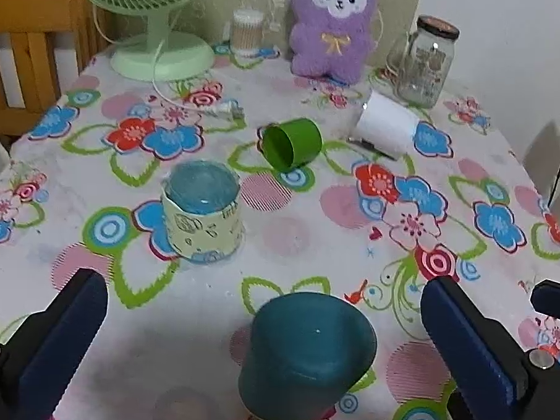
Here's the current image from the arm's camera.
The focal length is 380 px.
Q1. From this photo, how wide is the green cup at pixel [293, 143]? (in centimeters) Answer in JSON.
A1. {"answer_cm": 5.0}

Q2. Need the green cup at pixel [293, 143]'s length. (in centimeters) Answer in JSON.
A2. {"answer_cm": 7.0}

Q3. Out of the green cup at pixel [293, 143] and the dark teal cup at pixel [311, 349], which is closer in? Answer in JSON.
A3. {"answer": "dark teal cup"}

